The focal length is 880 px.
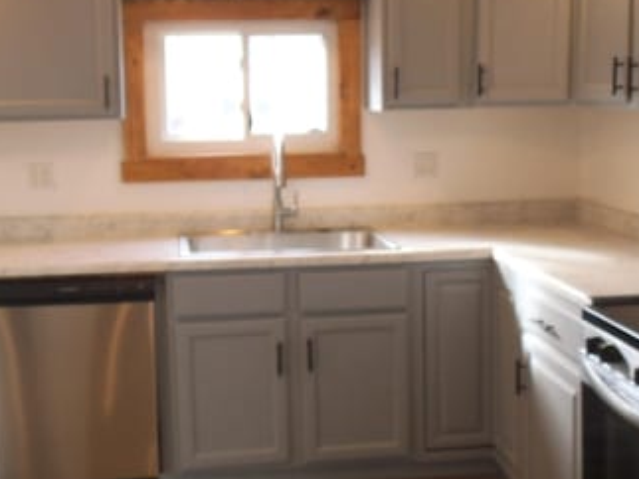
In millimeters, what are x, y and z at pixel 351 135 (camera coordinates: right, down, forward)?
(134, -446, 3763)

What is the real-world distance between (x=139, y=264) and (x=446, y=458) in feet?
4.44

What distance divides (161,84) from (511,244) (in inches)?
61.5

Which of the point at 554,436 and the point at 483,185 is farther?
the point at 483,185

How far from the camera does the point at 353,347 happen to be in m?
3.23

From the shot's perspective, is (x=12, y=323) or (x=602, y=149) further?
(x=602, y=149)

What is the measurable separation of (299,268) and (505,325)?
758 mm

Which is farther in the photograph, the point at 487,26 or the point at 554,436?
the point at 487,26

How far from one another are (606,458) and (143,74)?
2.29 m

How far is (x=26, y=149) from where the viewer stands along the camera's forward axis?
11.7ft

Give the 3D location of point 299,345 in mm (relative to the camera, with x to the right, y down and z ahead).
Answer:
(-73, 379, 3194)

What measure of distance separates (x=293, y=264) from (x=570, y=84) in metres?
1.25

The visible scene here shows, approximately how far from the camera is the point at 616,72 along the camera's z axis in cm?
297

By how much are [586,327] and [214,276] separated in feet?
4.17

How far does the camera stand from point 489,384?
3.33 meters

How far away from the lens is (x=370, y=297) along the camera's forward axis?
320cm

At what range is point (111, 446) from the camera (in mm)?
3155

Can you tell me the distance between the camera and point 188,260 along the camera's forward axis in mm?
3096

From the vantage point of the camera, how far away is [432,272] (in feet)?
10.6

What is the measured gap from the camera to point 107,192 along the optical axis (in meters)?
3.64

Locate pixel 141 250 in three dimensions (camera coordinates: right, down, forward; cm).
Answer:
(-67, 4, 326)
